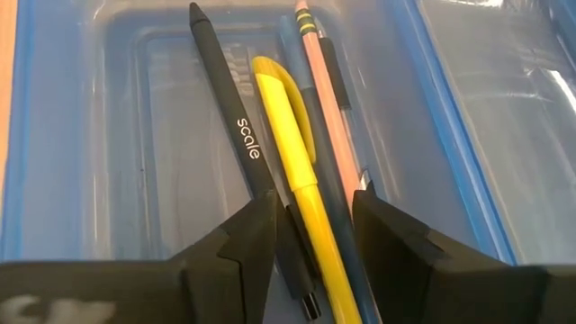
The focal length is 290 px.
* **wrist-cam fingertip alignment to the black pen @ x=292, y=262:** Left: 0.8 centimeters and down: 2.0 centimeters
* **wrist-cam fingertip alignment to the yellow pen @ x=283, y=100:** Left: 1.2 centimeters and up: 3.6 centimeters
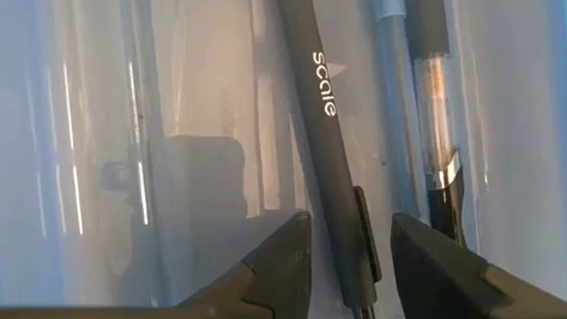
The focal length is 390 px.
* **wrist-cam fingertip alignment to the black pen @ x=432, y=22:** Right: 2.8 centimeters and up: 5.8 centimeters
